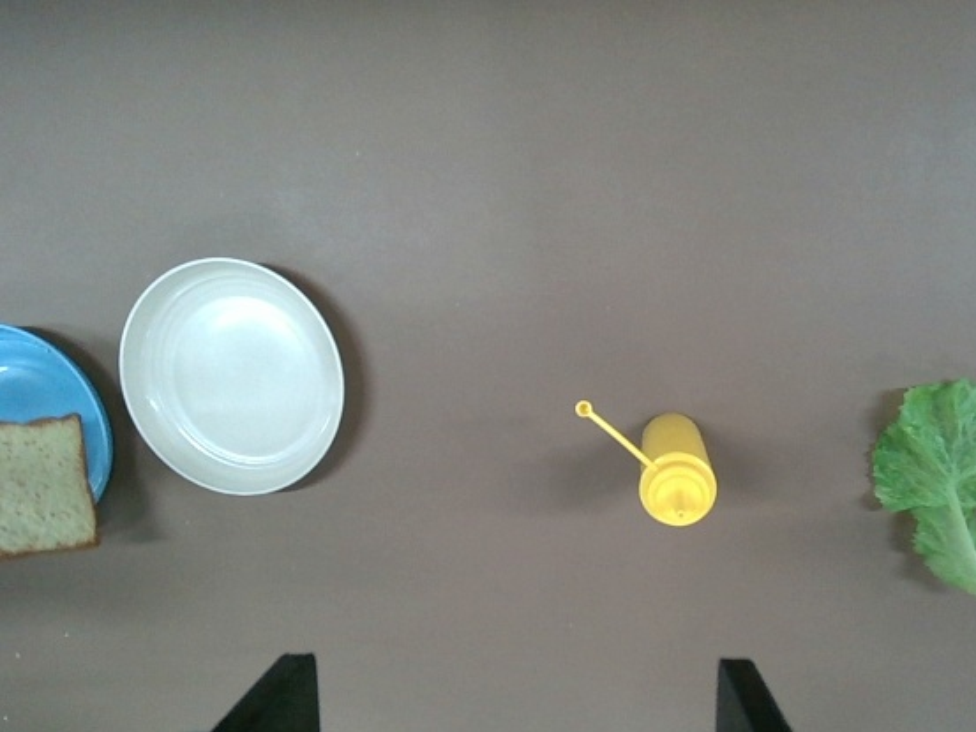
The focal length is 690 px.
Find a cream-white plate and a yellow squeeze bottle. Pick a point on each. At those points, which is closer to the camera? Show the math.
Cream-white plate: at (230, 360), depth ≈ 57.9 cm
Yellow squeeze bottle: at (676, 484), depth ≈ 41.3 cm
Depths: 41.3 < 57.9
Answer: yellow squeeze bottle
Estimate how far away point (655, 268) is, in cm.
53.2
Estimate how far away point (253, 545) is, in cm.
61.9
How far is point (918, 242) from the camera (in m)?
0.507
